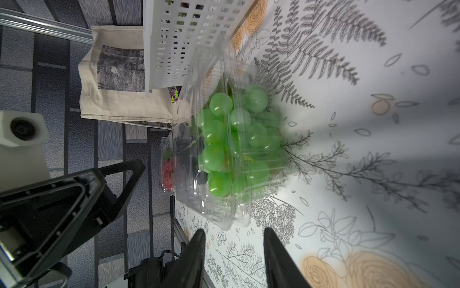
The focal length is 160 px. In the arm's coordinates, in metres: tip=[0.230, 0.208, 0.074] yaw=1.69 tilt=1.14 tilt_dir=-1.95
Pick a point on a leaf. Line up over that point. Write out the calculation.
Leaf: at (307, 229)
Spot straight below the gripper: (232, 237)
Error right in the picture: about 0.001 m
Error up in the picture: about -0.010 m (measured parallel to the ground, though from here the point appears above the landing spot)
Picture right, in the arm's axes = (cos(yaw), sin(yaw)) = (cos(1.69), sin(1.69)) = (-0.119, 0.993)
Picture up, in the arm's axes = (-sin(yaw), cos(yaw)) = (-0.993, -0.119)
Move = error right * picture right + error up * picture up = 0.001 * (-0.119, 0.993) + (-0.010) * (-0.993, -0.119) = (0.010, 0.002) m
Goal = tip + move = (0.230, 0.208) + (0.010, 0.002) = (0.240, 0.210) m
Distance to move = sqrt(0.010^2 + 0.002^2) = 0.010 m
Lined up before the move (within 0.02 m)? 0.010 < 0.02, so yes
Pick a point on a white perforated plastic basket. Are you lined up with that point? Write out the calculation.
White perforated plastic basket: at (189, 23)
Spot straight below the gripper: (232, 237)
Error right in the picture: about -0.098 m
Error up in the picture: about 0.174 m
Picture right, in the arm's axes = (cos(yaw), sin(yaw)) = (cos(1.69), sin(1.69)) = (-0.119, 0.993)
Picture up, in the arm's axes = (-sin(yaw), cos(yaw)) = (-0.993, -0.119)
Move = error right * picture right + error up * picture up = -0.098 * (-0.119, 0.993) + 0.174 * (-0.993, -0.119) = (-0.161, -0.118) m
Goal = tip + move = (0.230, 0.208) + (-0.161, -0.118) = (0.069, 0.090) m
Distance to move = sqrt((-0.161)^2 + (-0.118)^2) = 0.200 m
Lined up (within 0.02 m)? 0.200 >= 0.02, so no
